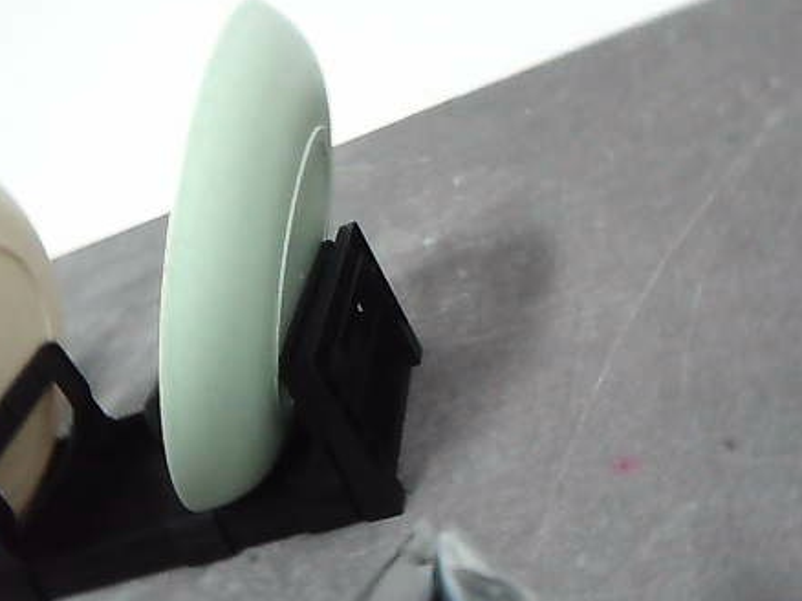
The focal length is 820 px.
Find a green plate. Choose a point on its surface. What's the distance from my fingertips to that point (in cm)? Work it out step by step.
Where the fingertips would meet: pixel (436, 552), depth ≈ 13.4 cm
Green plate: pixel (231, 259), depth ≈ 25.0 cm
Forward = object depth − fingertip depth = 25.0 − 13.4 = 11.6 cm
Right of the fingertips ≈ -6.2 cm
Down from the fingertips ≈ -6.7 cm
Straight-line distance = √(forward² + right² + down²) = √(11.6² + (-6.2)² + (-6.7)²) = 14.8 cm
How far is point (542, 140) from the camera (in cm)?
57.6
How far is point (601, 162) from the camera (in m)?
0.512
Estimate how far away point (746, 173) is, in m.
0.428
